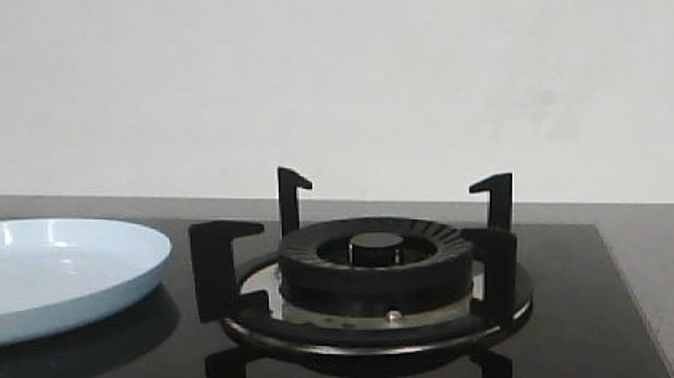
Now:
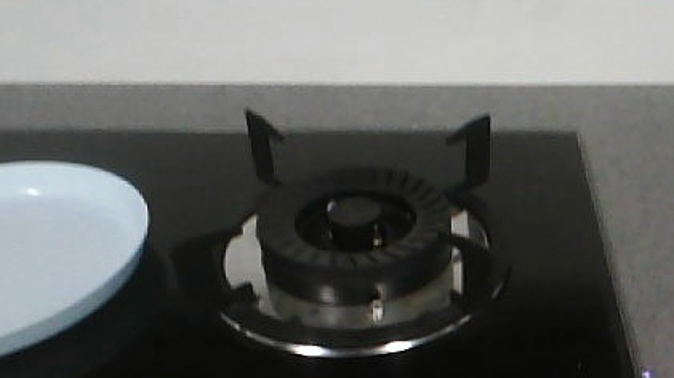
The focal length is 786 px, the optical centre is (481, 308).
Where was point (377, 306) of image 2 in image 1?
[394, 316]
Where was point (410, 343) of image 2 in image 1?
[428, 346]
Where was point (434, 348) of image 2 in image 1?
[453, 352]
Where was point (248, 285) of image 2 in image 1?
[264, 293]
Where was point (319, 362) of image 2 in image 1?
[330, 359]
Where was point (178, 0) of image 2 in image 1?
[225, 123]
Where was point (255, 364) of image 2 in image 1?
[262, 358]
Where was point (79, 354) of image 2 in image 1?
[80, 350]
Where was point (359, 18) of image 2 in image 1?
[390, 141]
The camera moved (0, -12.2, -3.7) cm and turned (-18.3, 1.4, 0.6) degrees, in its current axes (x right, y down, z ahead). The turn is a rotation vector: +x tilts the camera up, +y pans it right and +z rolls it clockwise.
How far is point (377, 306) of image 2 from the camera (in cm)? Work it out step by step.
In image 1: (394, 316)
Lens distortion: small
Corrected for the turn = (394, 316) rotated by (18.3, -1.4, -0.6) degrees = (368, 58)
Disparity in y = 58 − 306 = -248 px
Pixels from centre = 58 − 308 = -250 px
Depth = (focal length × move down − pixels from centre × move ahead) / disparity = (786 × (-12.2) − (-250) × (-3.7)) / (-248) = (-9589.2 − 925) / (-248) = -10514.2 / (-248) = 42.4 cm
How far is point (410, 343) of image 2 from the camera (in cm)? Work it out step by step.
In image 1: (428, 346)
Lens distortion: small
Corrected for the turn = (428, 346) rotated by (18.3, -1.4, -0.6) degrees = (405, 90)
Disparity in y = 90 − 343 = -253 px
Pixels from centre = 90 − 308 = -218 px
Depth = (focal length × move down − pixels from centre × move ahead) / disparity = (786 × (-12.2) − (-218) × (-3.7)) / (-253) = (-9589.2 − 806.6) / (-253) = -10395.8 / (-253) = 41.1 cm
